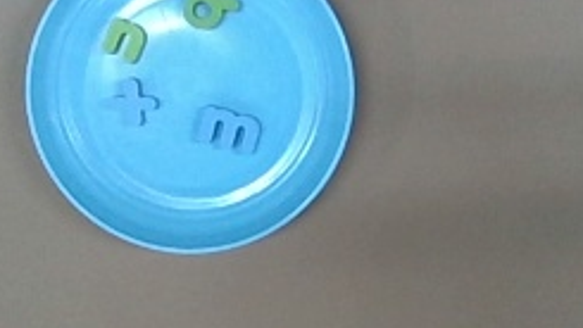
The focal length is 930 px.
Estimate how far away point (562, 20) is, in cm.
59.3
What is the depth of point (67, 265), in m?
0.599
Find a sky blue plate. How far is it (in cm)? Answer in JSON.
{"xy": [241, 203], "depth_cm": 58.7}
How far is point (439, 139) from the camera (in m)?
0.599
